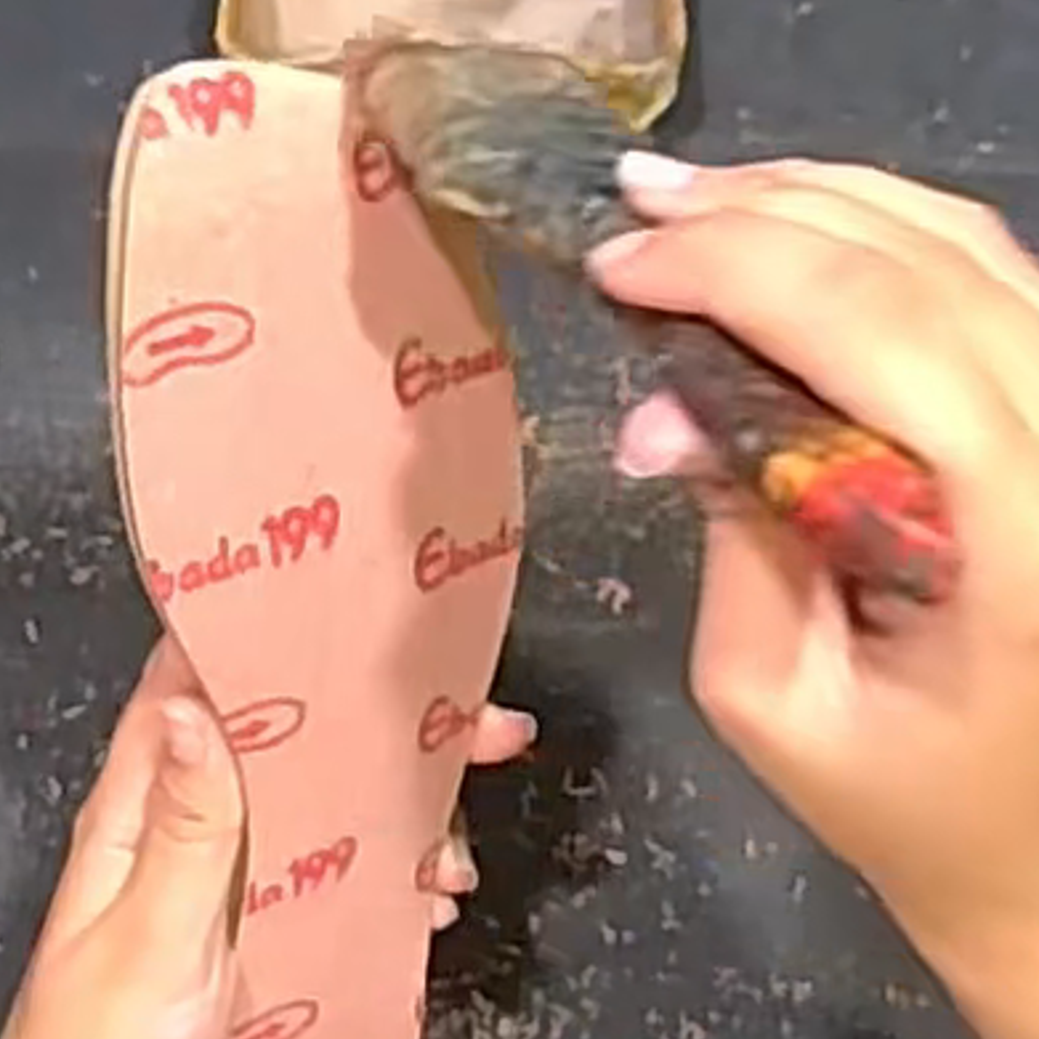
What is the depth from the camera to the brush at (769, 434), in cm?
26.0
